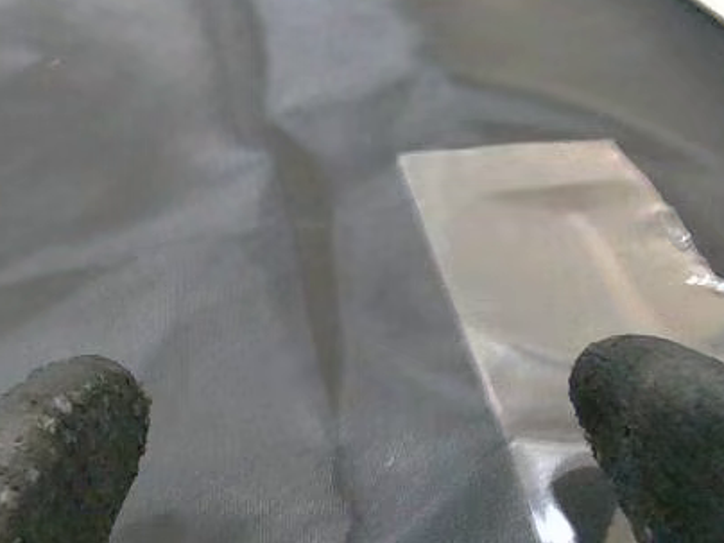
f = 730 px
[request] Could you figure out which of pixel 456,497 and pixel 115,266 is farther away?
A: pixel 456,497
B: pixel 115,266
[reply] B: pixel 115,266
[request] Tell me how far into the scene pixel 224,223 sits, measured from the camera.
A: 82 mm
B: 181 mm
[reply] B: 181 mm
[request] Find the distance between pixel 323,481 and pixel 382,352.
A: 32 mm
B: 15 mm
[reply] A: 32 mm
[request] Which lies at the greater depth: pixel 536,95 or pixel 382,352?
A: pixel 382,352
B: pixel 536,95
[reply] B: pixel 536,95
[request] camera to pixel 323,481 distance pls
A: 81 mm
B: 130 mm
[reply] B: 130 mm
